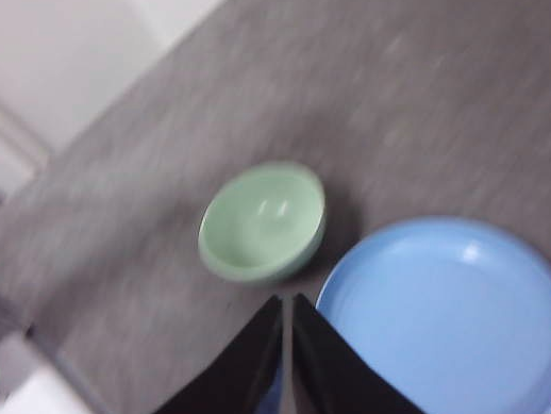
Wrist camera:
<question>Is a small leftward camera yaw a good way to centre the plate at (x=452, y=329)?</question>
<answer>no</answer>
<question>Which side of centre would the plate at (x=452, y=329) appear on in a copy of this photo wrongly mirrored left-to-right twice, left or right?</question>
<answer>right</answer>
